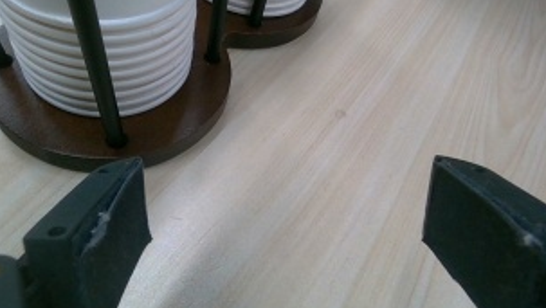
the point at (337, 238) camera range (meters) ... 0.16
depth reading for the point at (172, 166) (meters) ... 0.16
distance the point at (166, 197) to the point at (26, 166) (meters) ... 0.06
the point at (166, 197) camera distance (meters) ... 0.15
